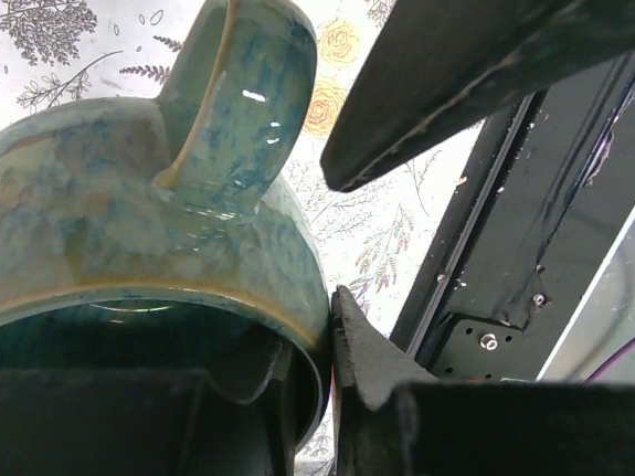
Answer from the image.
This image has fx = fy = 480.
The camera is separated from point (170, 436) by 3.1cm.
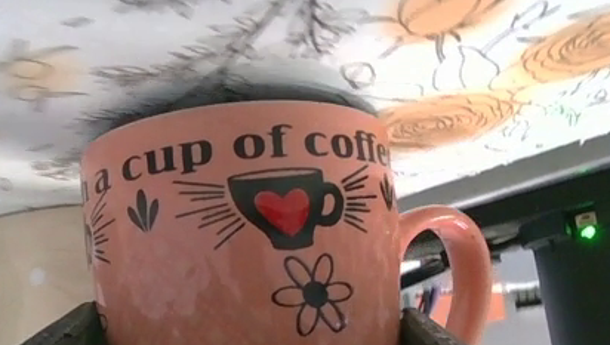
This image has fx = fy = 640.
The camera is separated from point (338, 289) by 11.4cm.
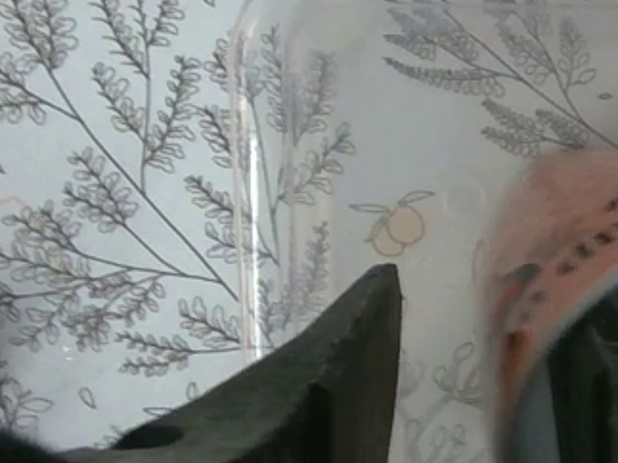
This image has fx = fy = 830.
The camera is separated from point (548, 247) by 12.6cm.
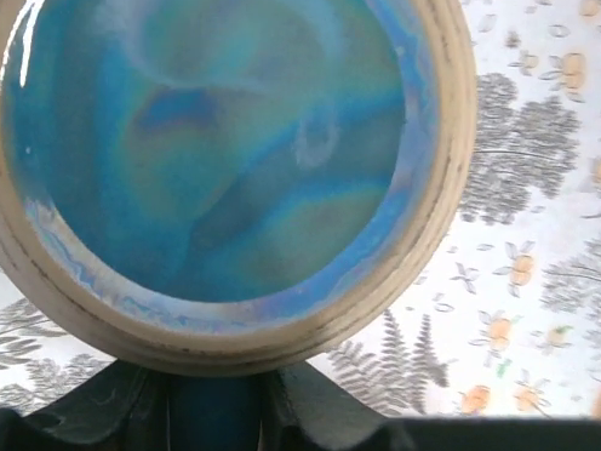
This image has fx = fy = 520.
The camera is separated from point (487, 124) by 25.1cm.
